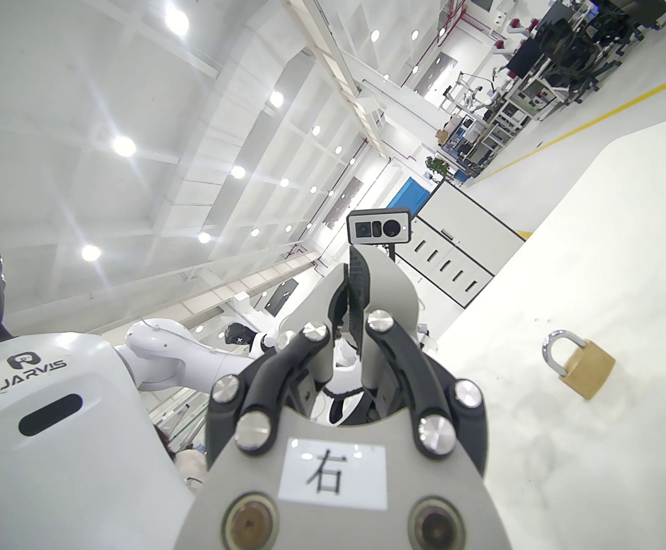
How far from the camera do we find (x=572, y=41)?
2.78 meters

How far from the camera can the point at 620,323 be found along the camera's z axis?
226mm

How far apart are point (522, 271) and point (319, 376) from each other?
0.50 meters

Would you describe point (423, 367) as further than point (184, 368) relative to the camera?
No

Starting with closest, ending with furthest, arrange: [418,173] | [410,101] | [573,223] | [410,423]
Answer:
[410,423]
[573,223]
[410,101]
[418,173]

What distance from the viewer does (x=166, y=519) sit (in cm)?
27.7

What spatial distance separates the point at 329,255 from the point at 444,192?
4444 mm

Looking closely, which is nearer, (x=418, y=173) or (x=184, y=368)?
(x=184, y=368)

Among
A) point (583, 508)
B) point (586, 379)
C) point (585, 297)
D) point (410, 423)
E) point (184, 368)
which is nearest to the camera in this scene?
point (410, 423)

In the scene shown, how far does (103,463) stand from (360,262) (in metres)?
0.43

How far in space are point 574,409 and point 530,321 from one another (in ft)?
0.50

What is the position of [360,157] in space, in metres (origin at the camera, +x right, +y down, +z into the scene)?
(0.479, -2.735, 6.303)

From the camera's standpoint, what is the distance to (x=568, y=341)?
27.0 centimetres

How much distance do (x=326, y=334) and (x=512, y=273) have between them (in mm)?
513

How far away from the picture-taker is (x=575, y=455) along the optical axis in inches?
7.39

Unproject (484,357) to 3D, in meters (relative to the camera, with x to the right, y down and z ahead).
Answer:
(0.222, 0.144, 0.389)

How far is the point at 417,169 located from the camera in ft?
19.32

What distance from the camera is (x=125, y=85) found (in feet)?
7.01

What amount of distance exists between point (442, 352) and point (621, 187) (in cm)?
40.0

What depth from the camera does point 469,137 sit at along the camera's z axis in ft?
16.07

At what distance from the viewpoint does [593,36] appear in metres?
2.76

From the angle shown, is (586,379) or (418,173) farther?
(418,173)

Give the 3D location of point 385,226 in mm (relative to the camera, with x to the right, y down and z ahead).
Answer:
(44, -37, 247)
